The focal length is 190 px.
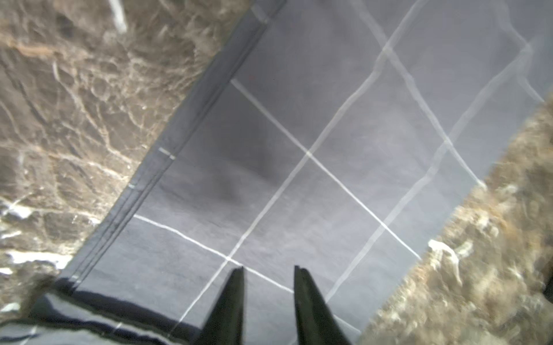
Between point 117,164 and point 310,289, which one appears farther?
point 117,164

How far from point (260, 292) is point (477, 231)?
24.8cm

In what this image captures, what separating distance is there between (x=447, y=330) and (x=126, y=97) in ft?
1.334

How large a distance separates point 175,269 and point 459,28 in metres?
0.253

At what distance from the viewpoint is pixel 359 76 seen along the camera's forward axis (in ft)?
0.421

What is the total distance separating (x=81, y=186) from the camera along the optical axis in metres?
0.105

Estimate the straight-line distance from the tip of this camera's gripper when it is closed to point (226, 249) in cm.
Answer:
5.2

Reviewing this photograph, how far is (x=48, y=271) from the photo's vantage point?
0.360 feet

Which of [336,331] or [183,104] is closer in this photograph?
[336,331]

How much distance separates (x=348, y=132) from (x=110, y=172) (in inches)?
5.82

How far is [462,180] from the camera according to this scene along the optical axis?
184 millimetres

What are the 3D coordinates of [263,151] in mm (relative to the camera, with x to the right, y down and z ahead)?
(-6, -10, 125)

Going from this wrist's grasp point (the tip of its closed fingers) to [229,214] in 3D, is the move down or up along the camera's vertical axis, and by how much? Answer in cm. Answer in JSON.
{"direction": "up", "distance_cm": 2.2}

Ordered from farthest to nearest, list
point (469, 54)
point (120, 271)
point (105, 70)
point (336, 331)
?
point (469, 54) > point (120, 271) > point (105, 70) > point (336, 331)

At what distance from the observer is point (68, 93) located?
0.094m

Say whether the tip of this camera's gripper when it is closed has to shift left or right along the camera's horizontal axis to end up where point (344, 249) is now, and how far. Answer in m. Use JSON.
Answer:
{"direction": "right", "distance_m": 0.059}

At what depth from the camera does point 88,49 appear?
0.092 metres

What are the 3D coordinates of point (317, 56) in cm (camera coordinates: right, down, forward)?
(2.8, -6.5, 11.9)

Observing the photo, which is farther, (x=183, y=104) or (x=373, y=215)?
(x=373, y=215)

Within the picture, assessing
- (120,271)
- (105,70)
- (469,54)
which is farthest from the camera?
(469,54)

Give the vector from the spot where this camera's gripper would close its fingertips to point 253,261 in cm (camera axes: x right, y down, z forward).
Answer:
(-1.4, 1.4, 4.7)

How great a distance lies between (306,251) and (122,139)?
0.460ft

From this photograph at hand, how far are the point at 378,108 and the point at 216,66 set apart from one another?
111mm

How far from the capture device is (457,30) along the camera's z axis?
0.138 meters

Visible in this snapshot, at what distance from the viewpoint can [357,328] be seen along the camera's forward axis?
19.6 cm

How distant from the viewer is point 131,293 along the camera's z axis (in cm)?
12.5

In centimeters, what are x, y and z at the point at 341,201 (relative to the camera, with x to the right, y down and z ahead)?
(5.2, 2.4, 14.9)
